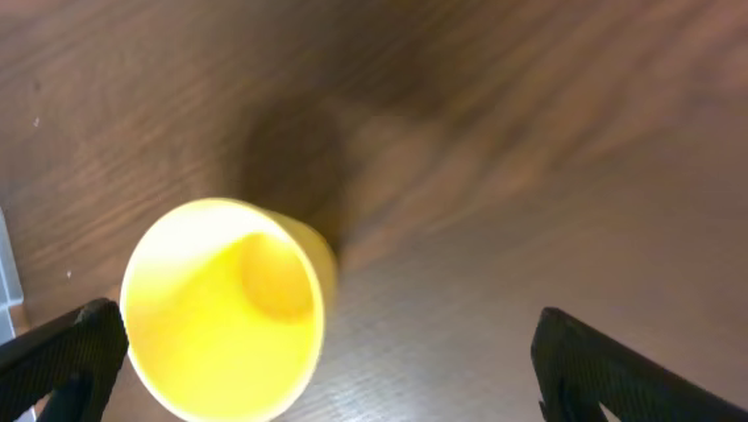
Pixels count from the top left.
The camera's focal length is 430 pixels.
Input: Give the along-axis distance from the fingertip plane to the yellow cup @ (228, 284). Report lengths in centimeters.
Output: 10.5 cm.
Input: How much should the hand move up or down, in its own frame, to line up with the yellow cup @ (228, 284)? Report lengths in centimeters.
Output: Down: 6.7 cm.
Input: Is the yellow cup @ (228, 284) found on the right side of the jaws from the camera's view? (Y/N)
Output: N.
